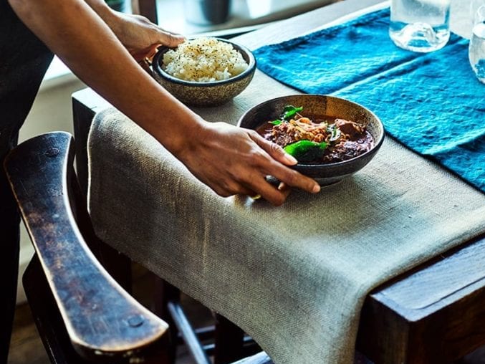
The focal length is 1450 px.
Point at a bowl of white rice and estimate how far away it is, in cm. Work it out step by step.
Pixel: (205, 70)
Endpoints: (152, 71), (254, 69)
Size in the image = √((254 − 152)² + (71 − 69)²) = 102 px
Actual size ≈ 12.3 cm
Depth = focal length × actual size / size in the image = 1450 × 12.3 / 102 = 174.9 cm
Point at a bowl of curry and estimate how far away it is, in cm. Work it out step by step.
Pixel: (319, 133)
Endpoints: (244, 114), (377, 150)
Size in the image = √((377 − 244)² + (150 − 114)²) = 138 px
Actual size ≈ 15.7 cm
Depth = focal length × actual size / size in the image = 1450 × 15.7 / 138 = 165.0 cm
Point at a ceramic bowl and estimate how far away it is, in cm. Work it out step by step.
Pixel: (322, 109)
Endpoints: (253, 107), (377, 150)
Size in the image = √((377 − 253)² + (150 − 107)²) = 131 px
Actual size ≈ 15.3 cm
Depth = focal length × actual size / size in the image = 1450 × 15.3 / 131 = 169.4 cm
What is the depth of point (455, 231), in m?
1.55
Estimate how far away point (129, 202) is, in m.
1.71
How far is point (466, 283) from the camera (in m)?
1.49
